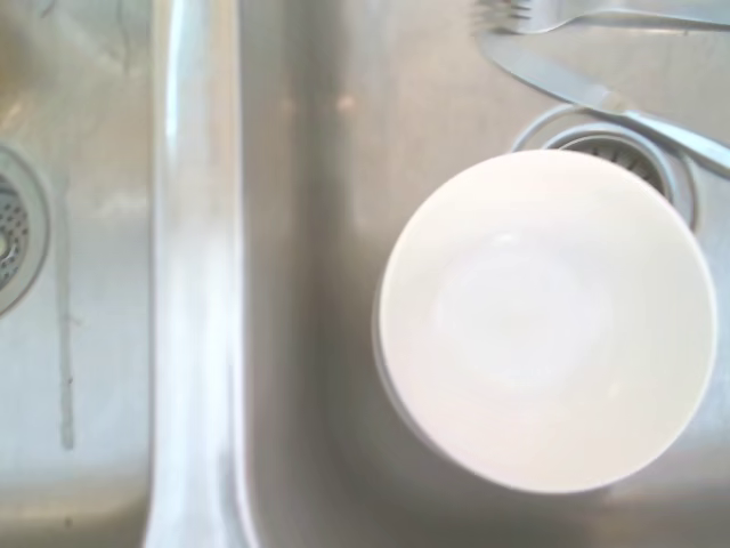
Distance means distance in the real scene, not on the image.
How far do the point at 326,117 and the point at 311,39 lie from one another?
1.96 inches

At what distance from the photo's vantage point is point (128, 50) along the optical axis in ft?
1.426

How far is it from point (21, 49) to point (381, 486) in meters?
0.354

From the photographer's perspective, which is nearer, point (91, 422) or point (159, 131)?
point (159, 131)

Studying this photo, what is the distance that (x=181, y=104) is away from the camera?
0.227 meters

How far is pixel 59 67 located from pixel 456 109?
25.1 cm

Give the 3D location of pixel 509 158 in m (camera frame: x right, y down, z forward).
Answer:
(0.064, -0.057, 0.324)

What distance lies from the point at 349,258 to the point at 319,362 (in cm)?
6.7

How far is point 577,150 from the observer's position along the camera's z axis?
43.3 cm

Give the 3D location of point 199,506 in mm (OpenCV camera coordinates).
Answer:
(-54, 70, 212)

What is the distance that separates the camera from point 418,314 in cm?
33.5

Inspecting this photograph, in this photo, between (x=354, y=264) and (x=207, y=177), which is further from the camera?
(x=354, y=264)

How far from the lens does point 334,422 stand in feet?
1.362

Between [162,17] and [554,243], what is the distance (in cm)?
21.0

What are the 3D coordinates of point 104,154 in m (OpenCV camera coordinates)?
(-0.169, -0.077, 0.430)

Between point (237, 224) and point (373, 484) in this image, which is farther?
point (373, 484)

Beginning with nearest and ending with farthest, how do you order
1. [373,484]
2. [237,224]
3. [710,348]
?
[237,224]
[710,348]
[373,484]

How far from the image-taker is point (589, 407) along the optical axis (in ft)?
1.092

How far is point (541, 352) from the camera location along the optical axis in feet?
1.135

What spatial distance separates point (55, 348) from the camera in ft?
1.382

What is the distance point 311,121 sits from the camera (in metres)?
0.429

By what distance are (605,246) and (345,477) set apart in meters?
0.198

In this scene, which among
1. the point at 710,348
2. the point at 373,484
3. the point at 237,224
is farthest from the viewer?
the point at 373,484
